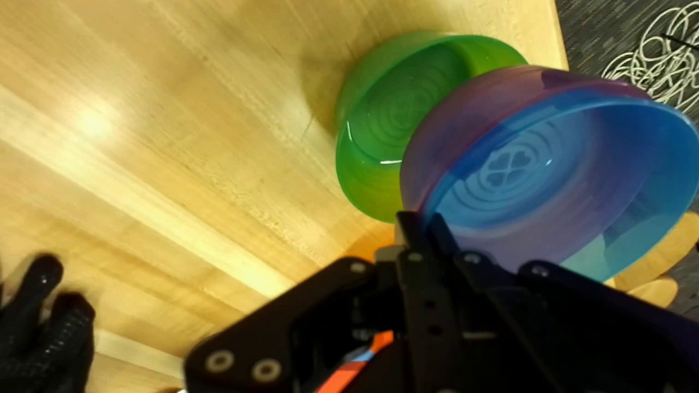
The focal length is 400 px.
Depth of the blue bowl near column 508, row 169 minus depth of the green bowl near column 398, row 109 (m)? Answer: -0.048 meters
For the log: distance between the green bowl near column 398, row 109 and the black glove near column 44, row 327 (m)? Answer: 0.292 meters
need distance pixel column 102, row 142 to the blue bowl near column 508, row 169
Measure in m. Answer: 0.218 meters
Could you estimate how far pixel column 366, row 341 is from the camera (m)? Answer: 0.123 meters
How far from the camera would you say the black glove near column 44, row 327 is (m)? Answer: 0.287 meters
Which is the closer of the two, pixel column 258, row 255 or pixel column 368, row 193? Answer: pixel column 368, row 193
